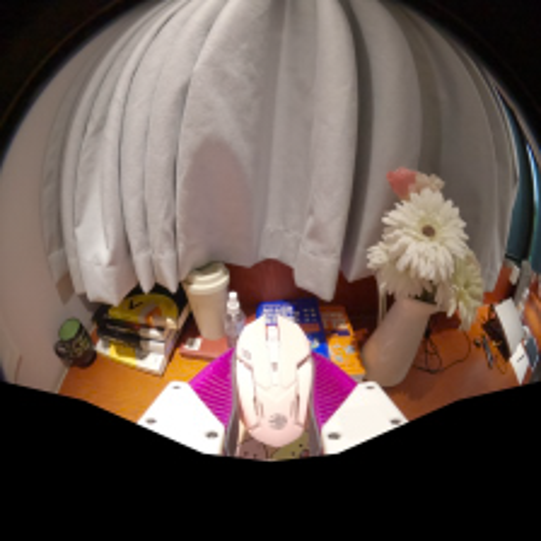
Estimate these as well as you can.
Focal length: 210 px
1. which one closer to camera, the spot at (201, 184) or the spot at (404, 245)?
the spot at (404, 245)
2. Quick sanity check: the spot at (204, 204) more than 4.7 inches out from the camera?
yep
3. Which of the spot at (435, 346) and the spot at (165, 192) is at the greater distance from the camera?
the spot at (435, 346)
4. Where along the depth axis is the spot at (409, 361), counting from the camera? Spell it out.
thirteen inches
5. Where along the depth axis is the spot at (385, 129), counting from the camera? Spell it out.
nine inches
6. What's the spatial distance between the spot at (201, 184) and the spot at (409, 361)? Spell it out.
nineteen inches
